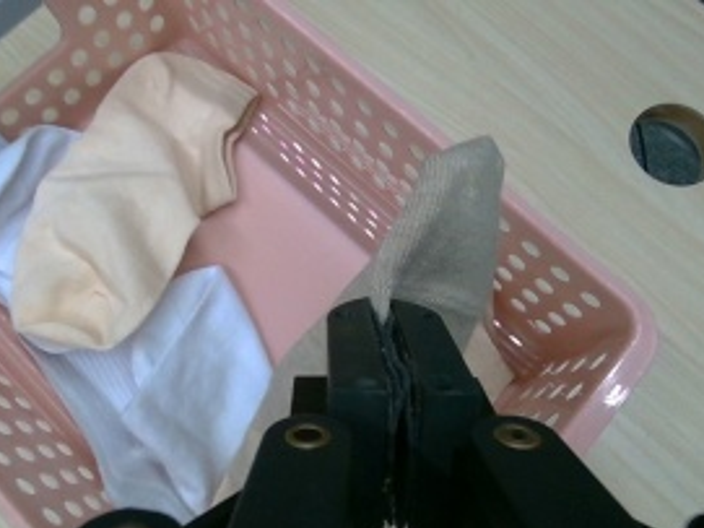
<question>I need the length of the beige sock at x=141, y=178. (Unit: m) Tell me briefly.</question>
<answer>From one end to the other, the beige sock at x=141, y=178 is roughly 0.170 m.</answer>
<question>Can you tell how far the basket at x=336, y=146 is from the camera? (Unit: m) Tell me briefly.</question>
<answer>Seen from the camera, the basket at x=336, y=146 lies at a depth of 0.286 m.</answer>
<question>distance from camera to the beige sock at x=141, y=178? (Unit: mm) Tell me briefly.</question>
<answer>Relative to the camera, the beige sock at x=141, y=178 sits at a depth of 274 mm.</answer>
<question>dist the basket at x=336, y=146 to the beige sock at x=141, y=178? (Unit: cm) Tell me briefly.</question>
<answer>The estimated distance from the beige sock at x=141, y=178 to the basket at x=336, y=146 is 9.7 cm.</answer>
